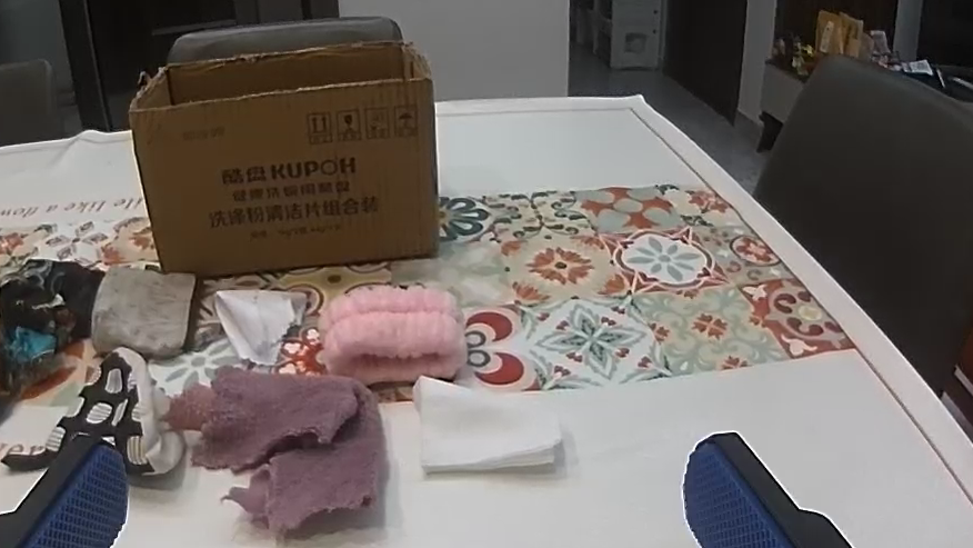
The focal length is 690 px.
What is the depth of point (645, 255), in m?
0.552
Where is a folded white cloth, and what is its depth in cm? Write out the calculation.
Pixel: (490, 437)
Opposite edges: (419, 427), (558, 423)
Apparent span = sqrt((558 - 419)**2 + (427 - 423)**2) = 139 px
True span ~ 7.8 cm
Distance from the camera = focal length * true span / apparent span = 690 * 7.8 / 139 = 38.7 cm
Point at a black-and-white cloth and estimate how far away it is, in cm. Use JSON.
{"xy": [123, 420], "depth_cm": 35.0}
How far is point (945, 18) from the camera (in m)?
2.225
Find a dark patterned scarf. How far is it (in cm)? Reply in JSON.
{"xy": [7, 359], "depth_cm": 42.2}
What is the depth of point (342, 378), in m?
0.400
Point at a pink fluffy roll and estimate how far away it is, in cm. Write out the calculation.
Pixel: (392, 337)
Opposite edges: (320, 338), (464, 330)
Apparent span = sqrt((464 - 320)**2 + (338 - 330)**2) = 144 px
True span ~ 8.9 cm
Distance from the camera = focal length * true span / apparent span = 690 * 8.9 / 144 = 42.6 cm
